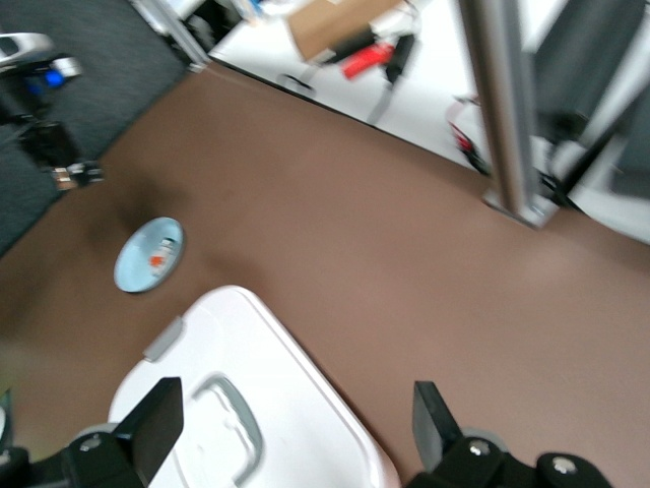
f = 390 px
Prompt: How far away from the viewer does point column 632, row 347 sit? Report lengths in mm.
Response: 405

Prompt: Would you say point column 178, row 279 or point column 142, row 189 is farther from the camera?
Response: point column 142, row 189

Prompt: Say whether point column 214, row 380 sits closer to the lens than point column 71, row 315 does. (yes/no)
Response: yes

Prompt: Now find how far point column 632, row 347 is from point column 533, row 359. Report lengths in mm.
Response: 94

